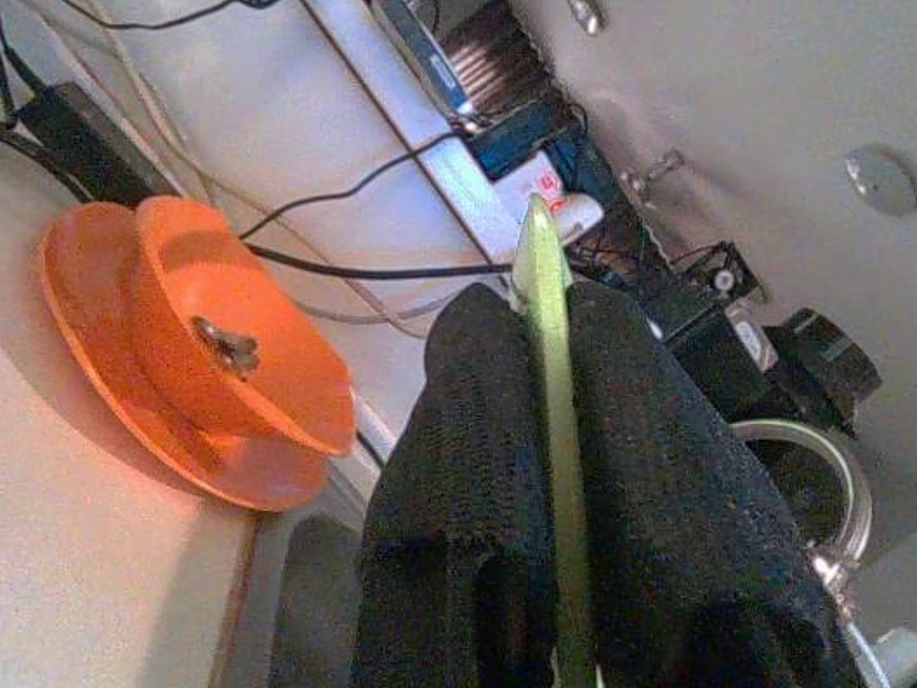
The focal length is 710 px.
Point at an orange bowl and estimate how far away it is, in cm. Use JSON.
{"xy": [197, 271], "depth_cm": 43.9}
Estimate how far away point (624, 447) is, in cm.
6.5
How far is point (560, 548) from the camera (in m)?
0.068
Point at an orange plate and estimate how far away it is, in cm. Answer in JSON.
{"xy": [87, 249], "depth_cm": 36.1}
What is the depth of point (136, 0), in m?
0.500
